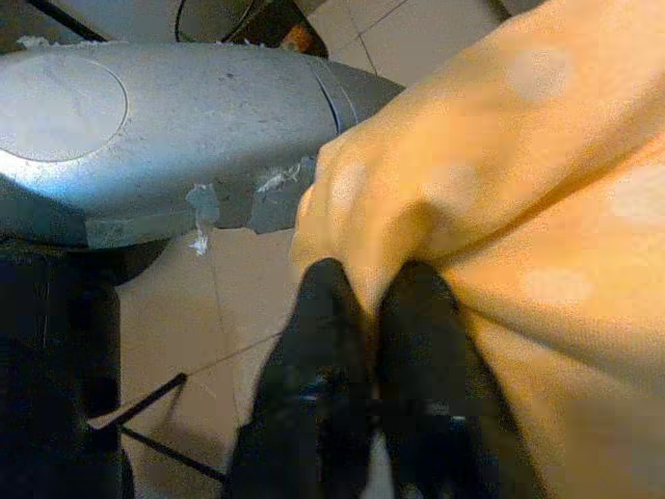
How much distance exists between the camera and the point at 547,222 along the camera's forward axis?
7.2 cm

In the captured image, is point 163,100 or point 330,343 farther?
point 163,100

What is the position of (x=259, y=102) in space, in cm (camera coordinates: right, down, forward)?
(-3.1, -6.1, 17.7)

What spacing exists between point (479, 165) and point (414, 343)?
0.032 m

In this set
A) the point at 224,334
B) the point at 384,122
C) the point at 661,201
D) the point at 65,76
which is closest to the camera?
the point at 661,201

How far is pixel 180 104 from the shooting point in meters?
0.162

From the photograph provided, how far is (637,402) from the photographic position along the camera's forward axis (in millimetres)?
63

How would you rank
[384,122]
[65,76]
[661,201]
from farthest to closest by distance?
[65,76]
[384,122]
[661,201]

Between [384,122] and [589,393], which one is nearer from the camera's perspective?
[589,393]

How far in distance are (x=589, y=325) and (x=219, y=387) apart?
37.81 inches

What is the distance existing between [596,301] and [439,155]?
3.4 cm

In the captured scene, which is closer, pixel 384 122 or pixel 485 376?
pixel 485 376

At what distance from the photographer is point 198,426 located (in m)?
0.934

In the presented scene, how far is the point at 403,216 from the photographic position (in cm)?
7.3

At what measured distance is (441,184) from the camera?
71 mm

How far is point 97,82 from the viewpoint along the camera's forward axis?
6.14 inches

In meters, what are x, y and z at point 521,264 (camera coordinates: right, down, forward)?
(0.032, 0.003, 0.071)

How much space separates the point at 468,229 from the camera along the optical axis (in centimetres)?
7.3

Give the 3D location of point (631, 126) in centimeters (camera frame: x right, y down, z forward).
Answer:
(4.8, -1.9, 6.6)

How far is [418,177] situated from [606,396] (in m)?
0.046

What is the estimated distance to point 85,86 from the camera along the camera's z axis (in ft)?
0.506

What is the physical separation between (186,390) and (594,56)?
1058 mm
